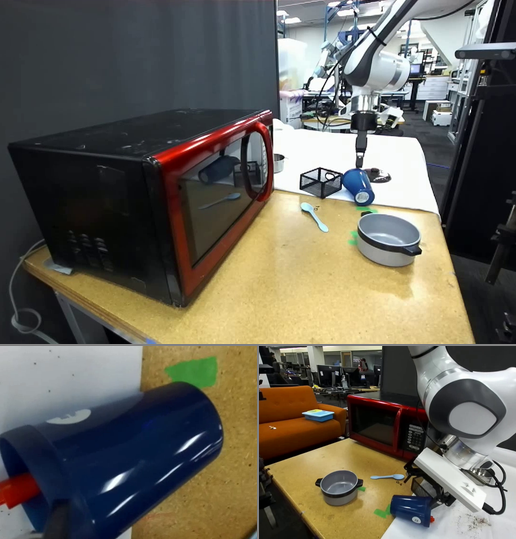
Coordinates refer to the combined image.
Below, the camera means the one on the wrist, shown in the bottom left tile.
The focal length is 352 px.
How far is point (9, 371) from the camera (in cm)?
20.6
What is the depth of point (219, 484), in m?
0.307
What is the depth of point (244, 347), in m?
0.274
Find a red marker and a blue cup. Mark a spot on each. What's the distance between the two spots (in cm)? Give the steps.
Red marker: at (16, 490), depth: about 19.9 cm
Blue cup: at (122, 452), depth: about 17.8 cm
Offset in the image plane: about 6.2 cm
Depth offset = 19.9 - 17.8 = 2.1 cm
Straight-line distance = sqrt(offset in the image plane^2 + depth offset^2) = sqrt(6.2^2 + 2.1^2) = 6.5 cm
